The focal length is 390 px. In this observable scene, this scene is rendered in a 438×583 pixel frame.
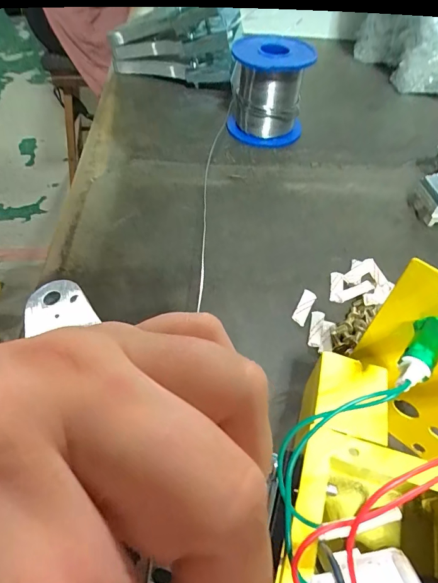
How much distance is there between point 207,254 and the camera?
0.234 m

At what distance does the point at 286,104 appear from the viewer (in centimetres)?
32.5

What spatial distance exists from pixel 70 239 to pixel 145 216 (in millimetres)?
52

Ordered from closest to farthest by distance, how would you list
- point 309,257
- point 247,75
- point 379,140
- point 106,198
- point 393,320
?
1. point 393,320
2. point 309,257
3. point 106,198
4. point 247,75
5. point 379,140

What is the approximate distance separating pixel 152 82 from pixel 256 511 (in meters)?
0.431

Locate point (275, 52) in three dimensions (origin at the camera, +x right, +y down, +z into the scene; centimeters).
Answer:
(4.5, -19.1, 30.9)

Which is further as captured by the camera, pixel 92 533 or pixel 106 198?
pixel 106 198

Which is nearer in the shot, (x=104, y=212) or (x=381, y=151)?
(x=104, y=212)

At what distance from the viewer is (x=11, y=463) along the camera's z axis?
0.199 ft

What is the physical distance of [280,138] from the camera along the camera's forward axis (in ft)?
1.115

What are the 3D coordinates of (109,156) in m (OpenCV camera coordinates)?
(-0.089, -0.109, 0.314)

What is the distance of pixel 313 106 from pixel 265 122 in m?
0.085

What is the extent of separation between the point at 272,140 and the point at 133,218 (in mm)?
152

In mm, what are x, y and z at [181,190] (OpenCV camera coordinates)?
(-28, -77, 294)

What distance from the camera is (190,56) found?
1.333 ft

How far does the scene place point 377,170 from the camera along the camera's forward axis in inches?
12.50

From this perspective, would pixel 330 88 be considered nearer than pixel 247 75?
No

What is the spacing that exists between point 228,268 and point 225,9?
302mm

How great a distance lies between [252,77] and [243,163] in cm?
7.2

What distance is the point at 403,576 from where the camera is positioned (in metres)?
0.100

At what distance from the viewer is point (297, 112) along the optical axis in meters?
0.338

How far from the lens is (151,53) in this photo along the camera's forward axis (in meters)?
0.393

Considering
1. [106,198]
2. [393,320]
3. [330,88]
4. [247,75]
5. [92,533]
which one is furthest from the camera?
[330,88]
